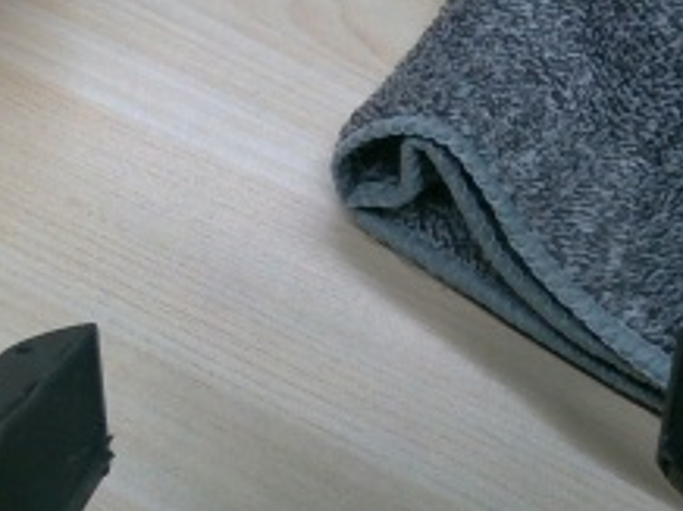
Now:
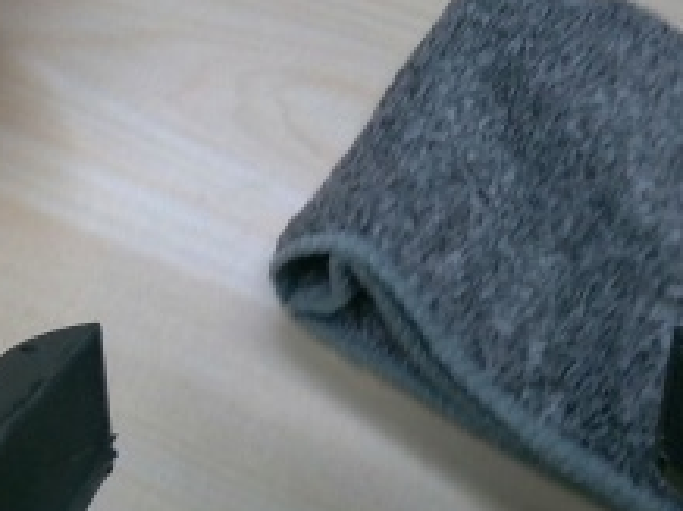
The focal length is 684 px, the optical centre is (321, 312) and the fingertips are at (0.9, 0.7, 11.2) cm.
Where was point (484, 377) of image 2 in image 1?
[563, 275]
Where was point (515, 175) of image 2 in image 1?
[592, 78]
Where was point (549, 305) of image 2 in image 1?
[630, 209]
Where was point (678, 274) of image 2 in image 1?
out of view
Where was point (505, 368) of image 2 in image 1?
[586, 267]
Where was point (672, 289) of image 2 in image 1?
out of view
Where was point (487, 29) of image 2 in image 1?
out of view
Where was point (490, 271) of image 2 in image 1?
[569, 169]
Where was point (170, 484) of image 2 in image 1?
[220, 380]
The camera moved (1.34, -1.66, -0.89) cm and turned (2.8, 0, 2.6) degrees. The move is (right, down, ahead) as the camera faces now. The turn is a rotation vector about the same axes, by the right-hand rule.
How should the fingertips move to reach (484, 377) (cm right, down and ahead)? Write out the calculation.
Match in image 1: (563, 275)
Lens distortion: small
Corrected for the turn = (563, 275) rotated by (-2.8, 0, -2.6) degrees = (561, 298)
Shift in y = 298 - 377 = -79 px
Pixels from centre = 298 - 312 = -14 px
Depth = (focal length * move down - pixels from centre * move ahead) / shift = (684 * (-1.66) - (-14) * (-0.89)) / (-79) = (-1135.44 - 12.46) / (-79) = -1147.9 / (-79) = 14.5 cm
Right of the camera = (x - centre x) * depth / focal length = (484 - 321) * 14.5 / 684 = 3.5 cm
Down from the camera = (y - centre y) * depth / focal length = (377 - 312) * 14.5 / 684 = 1.4 cm
Offset = (right, down, depth) - fingertips = (3.5, 1.4, 14.5) - (0.9, 0.7, 11.2) = (2.6, 0.7, 3.3) cm
Between the fingers? no
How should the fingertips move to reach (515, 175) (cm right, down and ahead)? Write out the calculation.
Match in image 1: (592, 78)
Lens distortion: small
Corrected for the turn = (592, 78) rotated by (-2.8, 0, -2.6) degrees = (578, 103)
Shift in y = 103 - 175 = -72 px
Pixels from centre = 103 - 312 = -209 px
Depth = (focal length * move down - pixels from centre * move ahead) / shift = (684 * (-1.66) - (-209) * (-0.89)) / (-72) = (-1135.44 - 186.01) / (-72) = -1321.45 / (-72) = 18.4 cm
Right of the camera = (x - centre x) * depth / focal length = (515 - 321) * 18.4 / 684 = 5.2 cm
Down from the camera = (y - centre y) * depth / focal length = (175 - 312) * 18.4 / 684 = -3.7 cm
Offset = (right, down, depth) - fingertips = (5.2, -3.7, 18.4) - (0.9, 0.7, 11.2) = (4.3, -4.4, 7.2) cm
Between the fingers? no
